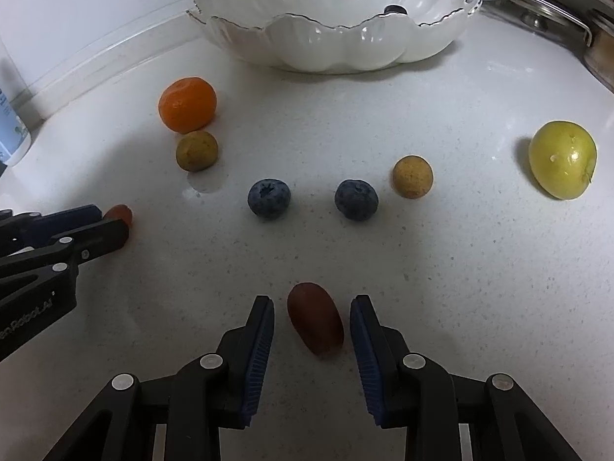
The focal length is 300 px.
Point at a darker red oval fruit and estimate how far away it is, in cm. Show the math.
Location: (314, 314)
Endpoints: (295, 328), (336, 308)
Size in pixels = sqrt((336 - 295)^2 + (328 - 308)^2) = 46 px
Physical size: about 1.8 cm
Depth = focal length * physical size / size in pixels = 300 * 1.8 / 46 = 11.7 cm
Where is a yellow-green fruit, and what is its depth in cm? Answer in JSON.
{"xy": [412, 174], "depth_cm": 14.8}
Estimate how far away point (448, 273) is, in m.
0.133
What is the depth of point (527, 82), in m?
0.224
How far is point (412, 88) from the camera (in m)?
0.218
